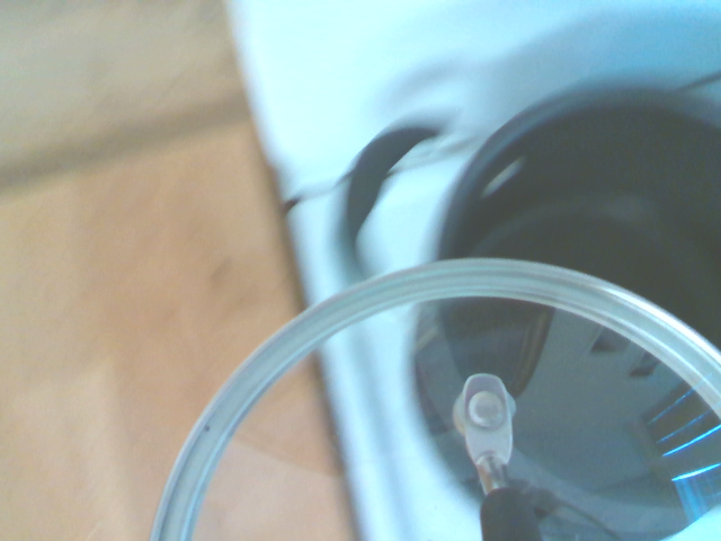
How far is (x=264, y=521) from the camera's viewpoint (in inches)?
13.42

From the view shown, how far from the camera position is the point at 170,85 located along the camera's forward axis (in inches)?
15.40

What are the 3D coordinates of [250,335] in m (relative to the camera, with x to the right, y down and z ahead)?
(-0.059, 0.038, 0.364)

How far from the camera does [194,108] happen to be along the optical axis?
392mm

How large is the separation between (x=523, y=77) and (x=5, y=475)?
33.6 cm

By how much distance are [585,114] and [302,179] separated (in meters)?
0.16

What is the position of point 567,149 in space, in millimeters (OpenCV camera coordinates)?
(95, -53, 318)

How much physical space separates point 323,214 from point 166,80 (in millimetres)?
117

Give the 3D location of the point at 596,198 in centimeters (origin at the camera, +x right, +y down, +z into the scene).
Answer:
(11.8, -3.3, 34.4)

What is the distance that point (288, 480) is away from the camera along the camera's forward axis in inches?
13.57

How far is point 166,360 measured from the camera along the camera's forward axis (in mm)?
359

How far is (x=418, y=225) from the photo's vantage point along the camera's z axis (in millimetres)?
392

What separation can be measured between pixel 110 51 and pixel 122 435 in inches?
8.21

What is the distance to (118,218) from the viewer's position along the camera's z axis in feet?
1.25

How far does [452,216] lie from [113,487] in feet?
0.71

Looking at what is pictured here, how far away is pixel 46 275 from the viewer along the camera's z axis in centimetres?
37.3

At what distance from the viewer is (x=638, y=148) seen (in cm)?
32.4

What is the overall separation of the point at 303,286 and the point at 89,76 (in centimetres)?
17.0
